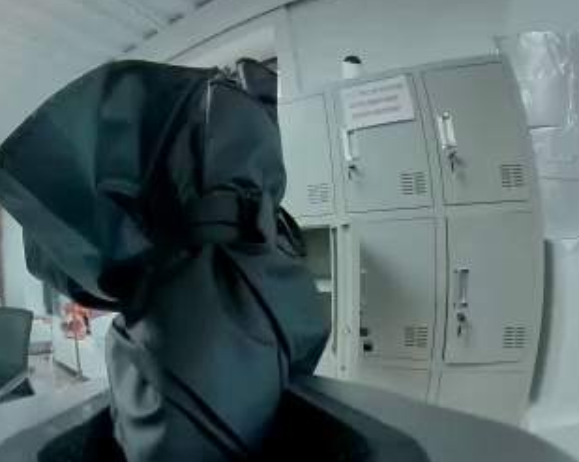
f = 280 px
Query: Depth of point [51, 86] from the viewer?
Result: I'd say 199.0 centimetres.
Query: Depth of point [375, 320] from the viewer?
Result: I'd say 92.9 centimetres.
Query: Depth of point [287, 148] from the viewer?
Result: I'd say 104.4 centimetres.
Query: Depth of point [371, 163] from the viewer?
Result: I'd say 94.9 centimetres.
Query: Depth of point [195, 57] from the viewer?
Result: I'd say 178.9 centimetres.
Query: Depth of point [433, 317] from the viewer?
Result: I'd say 87.2 centimetres.
